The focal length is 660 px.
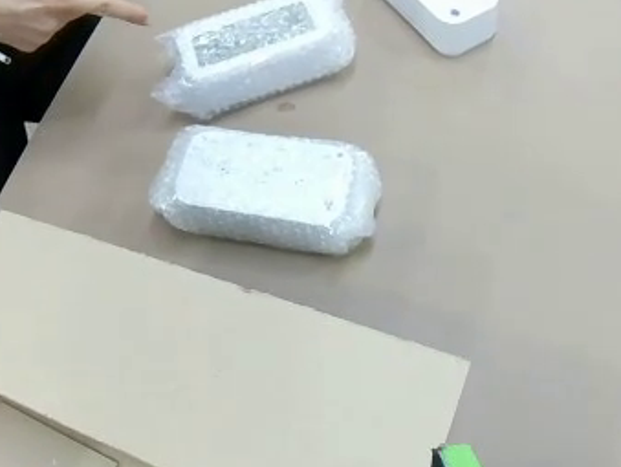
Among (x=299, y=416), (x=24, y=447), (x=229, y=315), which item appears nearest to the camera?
(x=299, y=416)

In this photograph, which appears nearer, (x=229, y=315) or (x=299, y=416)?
(x=299, y=416)

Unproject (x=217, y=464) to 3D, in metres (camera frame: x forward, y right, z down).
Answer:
(0.356, -0.051, 0.130)

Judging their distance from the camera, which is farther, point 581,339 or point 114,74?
point 114,74

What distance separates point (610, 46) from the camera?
0.60m

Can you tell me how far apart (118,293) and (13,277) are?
0.270ft

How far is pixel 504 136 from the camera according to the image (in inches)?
22.08

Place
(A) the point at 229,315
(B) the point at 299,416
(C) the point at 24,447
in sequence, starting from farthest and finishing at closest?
(C) the point at 24,447 > (A) the point at 229,315 > (B) the point at 299,416

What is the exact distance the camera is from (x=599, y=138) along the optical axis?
0.55 m

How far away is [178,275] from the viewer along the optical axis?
1.336ft

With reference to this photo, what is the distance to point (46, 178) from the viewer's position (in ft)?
1.93

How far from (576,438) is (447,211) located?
20.5 cm

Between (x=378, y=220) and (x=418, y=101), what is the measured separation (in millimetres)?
125

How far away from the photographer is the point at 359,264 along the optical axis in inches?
20.49

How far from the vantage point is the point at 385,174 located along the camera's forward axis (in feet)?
1.82

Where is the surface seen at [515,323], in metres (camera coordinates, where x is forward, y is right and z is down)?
(0.488, 0.158, 0.065)

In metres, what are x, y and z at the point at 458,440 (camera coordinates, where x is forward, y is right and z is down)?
(0.454, 0.110, 0.146)

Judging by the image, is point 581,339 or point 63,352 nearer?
point 63,352

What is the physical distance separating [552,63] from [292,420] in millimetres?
427

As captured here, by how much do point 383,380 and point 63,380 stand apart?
19.7 cm

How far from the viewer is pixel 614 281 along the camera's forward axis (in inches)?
19.50

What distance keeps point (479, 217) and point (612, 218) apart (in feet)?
0.39

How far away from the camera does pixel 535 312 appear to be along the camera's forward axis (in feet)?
1.61
